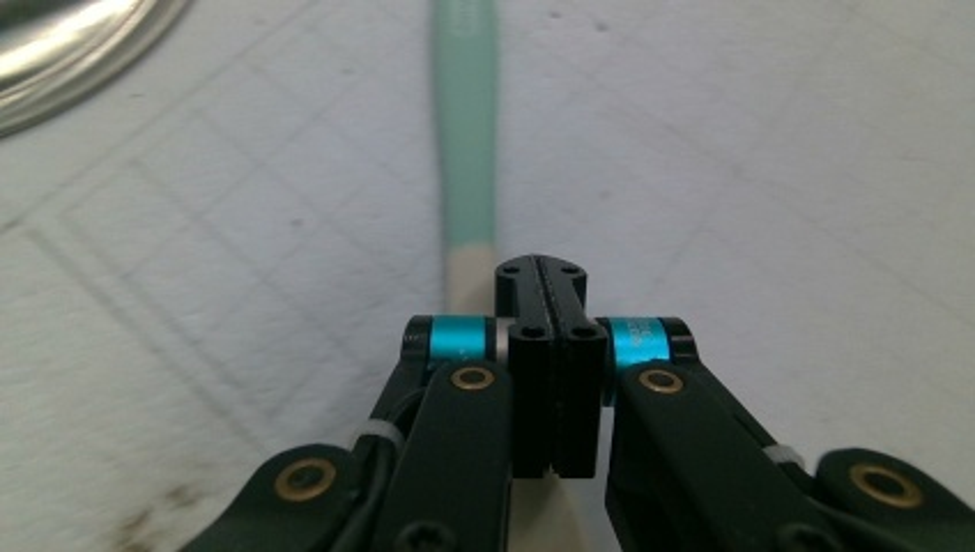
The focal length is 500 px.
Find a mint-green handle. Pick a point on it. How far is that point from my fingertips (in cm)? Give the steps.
Where the fingertips would meet: pixel (530, 309), depth ≈ 11.4 cm
Mint-green handle: pixel (467, 136), depth ≈ 13.1 cm
Forward = object depth − fingertip depth = 13.1 − 11.4 = 1.7 cm
Right of the fingertips ≈ -1.5 cm
Down from the fingertips ≈ -4.4 cm
Total distance = √(forward² + right² + down²) = √(1.7² + (-1.5)² + (-4.4)²) = 4.9 cm
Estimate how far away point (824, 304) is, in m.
0.119
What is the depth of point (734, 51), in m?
0.148
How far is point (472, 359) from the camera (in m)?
0.072
